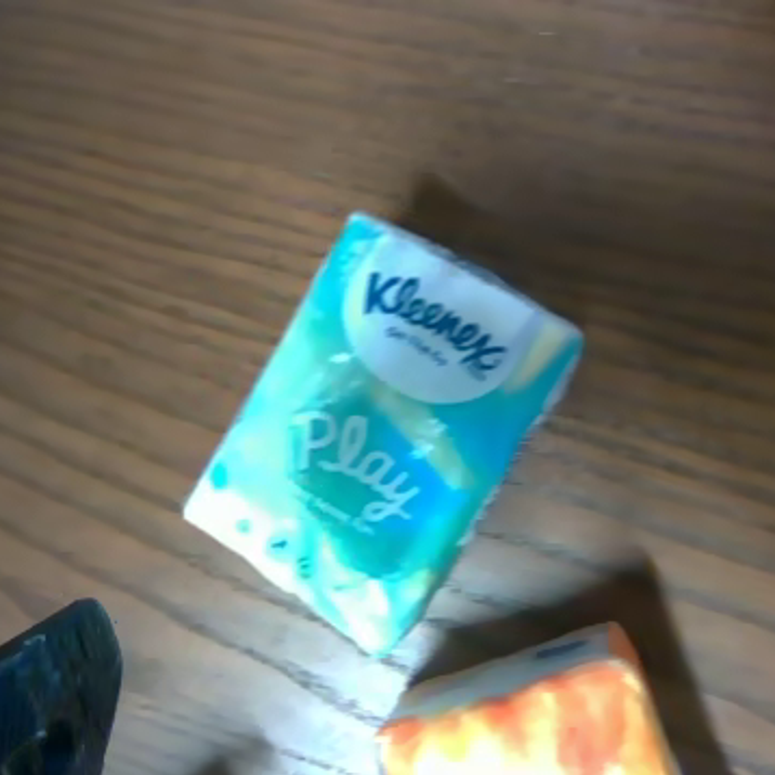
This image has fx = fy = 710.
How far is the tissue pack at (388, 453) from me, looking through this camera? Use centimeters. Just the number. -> 13.2
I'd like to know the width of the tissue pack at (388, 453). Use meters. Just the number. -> 0.051
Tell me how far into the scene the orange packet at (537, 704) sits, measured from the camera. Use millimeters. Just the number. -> 128
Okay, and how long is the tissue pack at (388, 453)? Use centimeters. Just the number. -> 7.3
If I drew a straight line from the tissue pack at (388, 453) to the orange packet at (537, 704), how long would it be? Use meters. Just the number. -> 0.054
